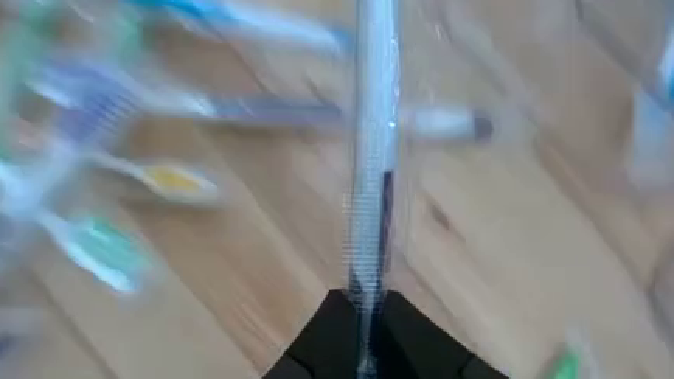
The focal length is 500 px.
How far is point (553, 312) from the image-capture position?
0.742 ft

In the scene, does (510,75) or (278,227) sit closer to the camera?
(278,227)

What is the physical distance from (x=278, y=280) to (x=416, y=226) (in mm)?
65

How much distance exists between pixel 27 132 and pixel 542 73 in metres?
0.222

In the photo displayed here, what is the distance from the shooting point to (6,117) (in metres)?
0.192

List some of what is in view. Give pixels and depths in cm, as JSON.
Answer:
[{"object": "wrapped toothbrush", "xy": [364, 305], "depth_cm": 9.6}]

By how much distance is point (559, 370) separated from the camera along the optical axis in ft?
0.730

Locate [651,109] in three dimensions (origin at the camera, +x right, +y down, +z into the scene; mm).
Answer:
(148, -37, 247)

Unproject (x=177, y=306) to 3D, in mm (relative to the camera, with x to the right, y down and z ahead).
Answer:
(-65, 48, 203)

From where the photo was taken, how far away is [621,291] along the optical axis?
23.2 cm

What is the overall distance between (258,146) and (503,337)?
136 millimetres

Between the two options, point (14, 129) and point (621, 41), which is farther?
point (621, 41)

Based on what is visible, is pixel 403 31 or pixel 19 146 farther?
pixel 403 31

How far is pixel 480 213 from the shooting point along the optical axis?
0.228 meters

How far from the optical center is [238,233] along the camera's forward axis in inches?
8.30

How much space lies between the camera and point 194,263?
206mm

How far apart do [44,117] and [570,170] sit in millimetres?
227

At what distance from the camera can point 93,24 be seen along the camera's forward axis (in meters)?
0.205
